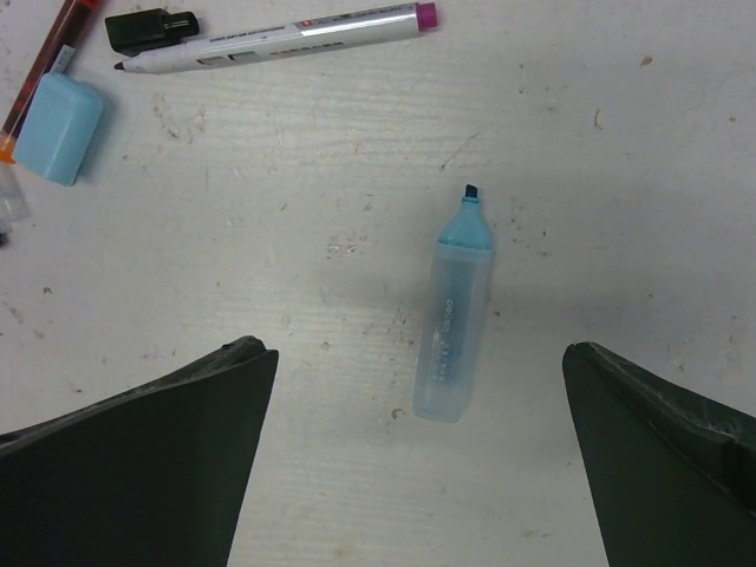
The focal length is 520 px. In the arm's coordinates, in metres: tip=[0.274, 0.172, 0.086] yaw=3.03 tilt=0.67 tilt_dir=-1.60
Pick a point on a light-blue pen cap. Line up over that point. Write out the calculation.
Light-blue pen cap: at (67, 103)
Going straight down, the gripper lands at: (429, 289)
Error right in the picture ≈ -0.144 m
Error up in the picture ≈ 0.076 m
Picture right, in the arm's axes = (cos(yaw), sin(yaw)) = (cos(3.03), sin(3.03)) = (-0.994, 0.111)
Picture up, in the arm's axes = (-sin(yaw), cos(yaw)) = (-0.111, -0.994)
Move = error right × picture right + error up × picture up = -0.144 × (-0.994, 0.111) + 0.076 × (-0.111, -0.994) = (0.135, -0.092) m
Goal = tip + move = (0.274, 0.172) + (0.135, -0.092) = (0.409, 0.080) m
Distance to move = √(0.135² + (-0.092)²) = 0.163 m
Lined up before the move (within 0.02 m)? 0.163 ≥ 0.02, so no
